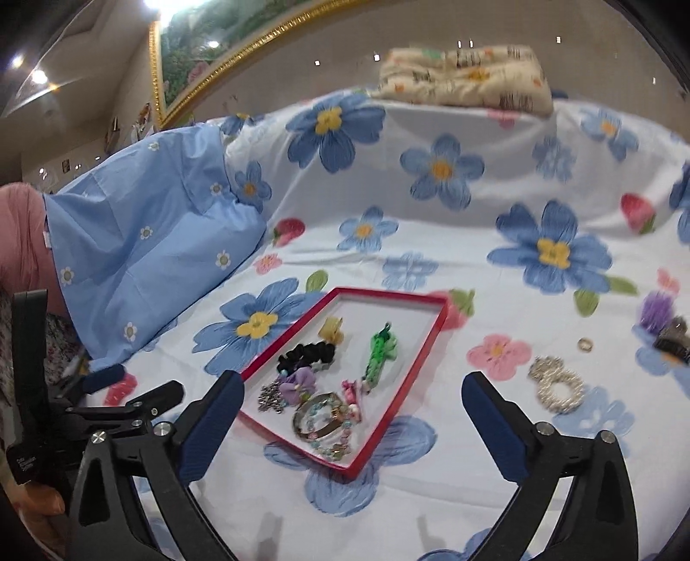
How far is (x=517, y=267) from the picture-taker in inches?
16.47

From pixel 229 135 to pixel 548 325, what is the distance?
1068mm

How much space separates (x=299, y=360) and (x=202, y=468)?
0.983 feet

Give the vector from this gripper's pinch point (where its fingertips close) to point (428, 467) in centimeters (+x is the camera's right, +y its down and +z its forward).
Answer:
(6.8, 11.5, 6.3)

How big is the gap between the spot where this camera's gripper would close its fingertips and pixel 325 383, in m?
0.214

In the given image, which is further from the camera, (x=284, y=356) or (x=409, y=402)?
(x=284, y=356)

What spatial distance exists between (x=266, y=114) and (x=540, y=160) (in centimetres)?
95.3

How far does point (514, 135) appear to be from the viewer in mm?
413

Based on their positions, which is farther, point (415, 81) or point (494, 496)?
point (415, 81)

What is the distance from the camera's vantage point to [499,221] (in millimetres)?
488

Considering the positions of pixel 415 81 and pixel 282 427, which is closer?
pixel 282 427

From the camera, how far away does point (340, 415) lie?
0.842 feet

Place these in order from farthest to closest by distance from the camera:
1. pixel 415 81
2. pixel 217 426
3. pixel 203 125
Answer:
pixel 203 125 > pixel 415 81 > pixel 217 426

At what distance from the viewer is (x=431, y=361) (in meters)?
0.317

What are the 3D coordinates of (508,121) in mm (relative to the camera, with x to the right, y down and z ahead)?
(340, -376, 404)

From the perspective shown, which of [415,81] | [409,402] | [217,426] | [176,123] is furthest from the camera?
[176,123]

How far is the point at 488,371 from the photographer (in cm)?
27.5

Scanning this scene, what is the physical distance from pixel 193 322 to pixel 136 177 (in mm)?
535

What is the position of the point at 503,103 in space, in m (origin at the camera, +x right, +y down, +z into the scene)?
(0.339, -0.427, 0.398)

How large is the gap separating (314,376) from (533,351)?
27.9 cm

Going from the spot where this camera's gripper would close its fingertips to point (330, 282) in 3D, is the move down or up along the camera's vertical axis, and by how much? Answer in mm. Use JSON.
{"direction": "up", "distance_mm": 64}

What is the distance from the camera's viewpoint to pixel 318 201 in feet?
2.149

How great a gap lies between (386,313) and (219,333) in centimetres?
32.3

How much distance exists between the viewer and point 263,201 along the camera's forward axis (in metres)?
0.743

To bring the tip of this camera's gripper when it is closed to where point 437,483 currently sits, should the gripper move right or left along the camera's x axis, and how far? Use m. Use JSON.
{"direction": "right", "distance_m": 0.072}

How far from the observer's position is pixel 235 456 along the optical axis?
22.9 centimetres

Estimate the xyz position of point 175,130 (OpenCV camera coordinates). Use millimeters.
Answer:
(-651, -611, 679)
